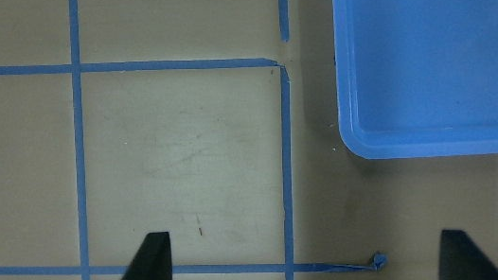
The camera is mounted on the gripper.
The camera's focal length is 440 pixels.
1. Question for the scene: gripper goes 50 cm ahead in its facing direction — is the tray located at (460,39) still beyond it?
no
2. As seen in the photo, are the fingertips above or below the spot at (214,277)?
above
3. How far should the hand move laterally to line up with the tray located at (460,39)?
19 cm right
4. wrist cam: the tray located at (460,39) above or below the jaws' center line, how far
6 cm up
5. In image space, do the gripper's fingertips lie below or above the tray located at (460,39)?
below
